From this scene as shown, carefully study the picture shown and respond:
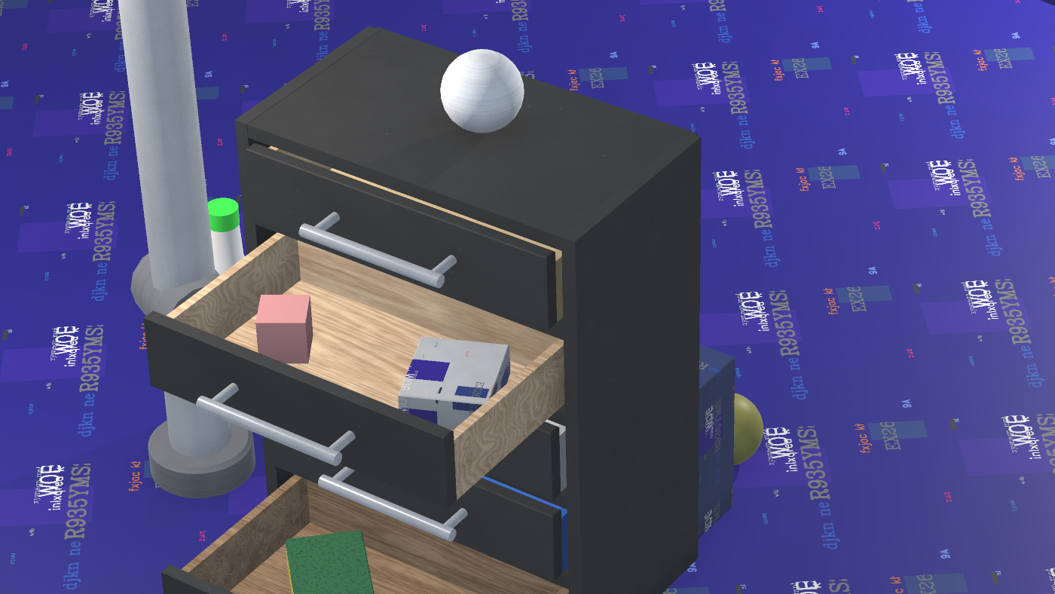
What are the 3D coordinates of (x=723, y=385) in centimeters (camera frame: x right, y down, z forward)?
(16.9, 7.6, 279.0)

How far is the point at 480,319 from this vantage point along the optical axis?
8.580 ft

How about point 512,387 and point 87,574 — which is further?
point 87,574

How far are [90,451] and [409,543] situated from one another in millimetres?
360

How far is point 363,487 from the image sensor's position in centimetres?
273.5

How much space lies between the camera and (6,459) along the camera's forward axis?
2.97 meters

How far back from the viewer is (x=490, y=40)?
3578 mm

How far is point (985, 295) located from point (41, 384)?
91.3 centimetres

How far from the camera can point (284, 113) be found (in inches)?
103.42

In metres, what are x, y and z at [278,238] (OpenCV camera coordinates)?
(-0.206, -0.048, 2.676)

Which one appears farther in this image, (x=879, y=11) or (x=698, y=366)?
(x=879, y=11)

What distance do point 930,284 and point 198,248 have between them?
0.78 metres

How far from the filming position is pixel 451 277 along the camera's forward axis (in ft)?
8.35

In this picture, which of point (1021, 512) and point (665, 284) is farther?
point (1021, 512)

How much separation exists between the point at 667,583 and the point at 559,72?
88.1 centimetres

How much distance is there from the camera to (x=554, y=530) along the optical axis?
2.62m

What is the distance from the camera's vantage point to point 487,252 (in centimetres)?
250.5
